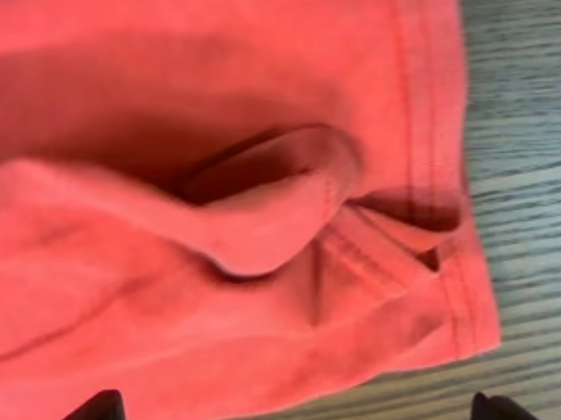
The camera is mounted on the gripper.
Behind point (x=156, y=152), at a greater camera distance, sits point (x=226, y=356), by 3.7 centimeters.
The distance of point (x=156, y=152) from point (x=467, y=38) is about 9.1 centimeters.
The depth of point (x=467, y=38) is 16.6 centimeters.
